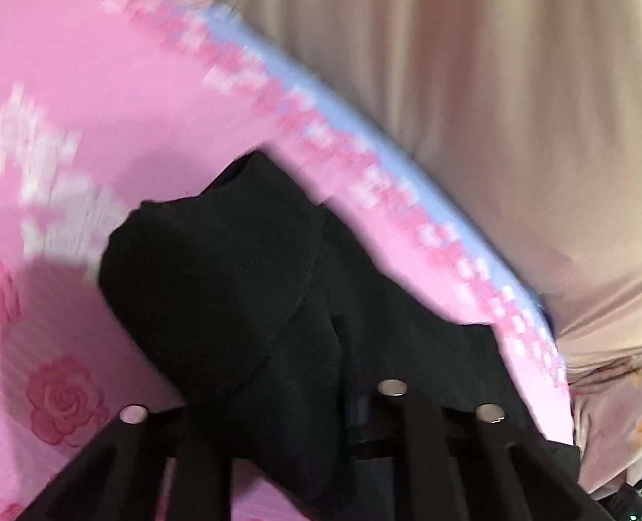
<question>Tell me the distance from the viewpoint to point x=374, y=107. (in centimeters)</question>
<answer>46 centimeters.</answer>
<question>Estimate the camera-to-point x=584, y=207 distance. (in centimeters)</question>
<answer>38 centimeters.</answer>
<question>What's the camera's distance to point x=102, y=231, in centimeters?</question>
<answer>13 centimeters.</answer>
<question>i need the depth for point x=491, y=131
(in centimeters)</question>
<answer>38 centimeters.</answer>
